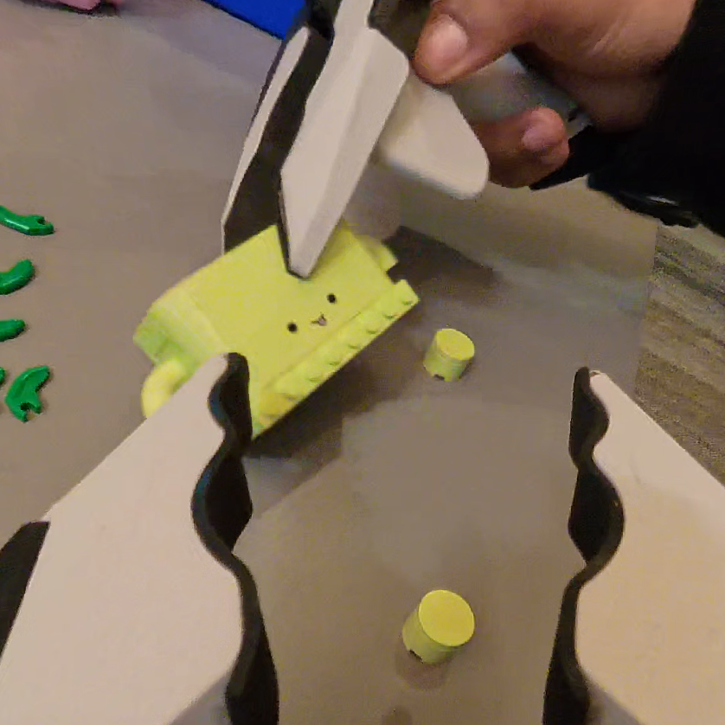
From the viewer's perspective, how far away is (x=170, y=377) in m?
0.188

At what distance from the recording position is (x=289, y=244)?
190mm

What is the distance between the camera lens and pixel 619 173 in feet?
0.917

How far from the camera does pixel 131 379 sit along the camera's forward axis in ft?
0.709

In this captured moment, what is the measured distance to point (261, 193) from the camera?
0.234 metres

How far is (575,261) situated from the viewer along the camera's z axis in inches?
14.21

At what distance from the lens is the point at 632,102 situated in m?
0.260

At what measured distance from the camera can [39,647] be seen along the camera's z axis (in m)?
0.075
